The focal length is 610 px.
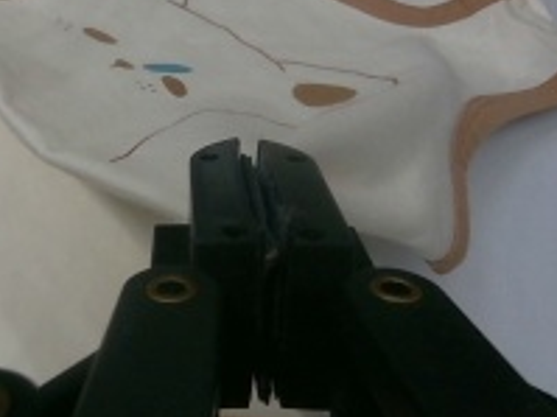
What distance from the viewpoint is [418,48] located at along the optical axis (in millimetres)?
251

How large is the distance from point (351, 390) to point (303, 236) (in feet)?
0.063

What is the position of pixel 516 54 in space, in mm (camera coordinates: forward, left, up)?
(262, -96, 64)

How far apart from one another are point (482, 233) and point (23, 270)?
0.149 meters

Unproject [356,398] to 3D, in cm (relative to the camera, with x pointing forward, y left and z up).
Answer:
(7.4, -0.9, -2.2)

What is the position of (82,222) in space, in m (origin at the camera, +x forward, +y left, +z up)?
(0.195, 0.065, -0.005)

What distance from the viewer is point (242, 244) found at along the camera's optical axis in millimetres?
78

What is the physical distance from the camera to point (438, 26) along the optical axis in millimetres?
266

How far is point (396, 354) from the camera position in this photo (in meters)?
0.065

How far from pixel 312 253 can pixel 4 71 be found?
13.6 centimetres

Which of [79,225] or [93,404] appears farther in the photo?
[79,225]

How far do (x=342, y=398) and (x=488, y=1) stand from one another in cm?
24.5

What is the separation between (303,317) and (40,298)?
0.126 m

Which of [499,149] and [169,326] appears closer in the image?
[169,326]

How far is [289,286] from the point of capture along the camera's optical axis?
7.8 centimetres

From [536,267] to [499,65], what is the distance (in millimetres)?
90

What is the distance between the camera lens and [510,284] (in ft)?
0.670

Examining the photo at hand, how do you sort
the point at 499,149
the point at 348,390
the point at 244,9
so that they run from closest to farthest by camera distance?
the point at 348,390 < the point at 499,149 < the point at 244,9

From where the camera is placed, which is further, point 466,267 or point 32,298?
point 466,267

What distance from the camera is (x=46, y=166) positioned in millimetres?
203

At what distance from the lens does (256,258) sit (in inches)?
3.10

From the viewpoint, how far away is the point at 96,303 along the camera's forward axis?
18.1 centimetres

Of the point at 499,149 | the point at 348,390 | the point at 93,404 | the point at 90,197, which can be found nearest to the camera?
the point at 93,404
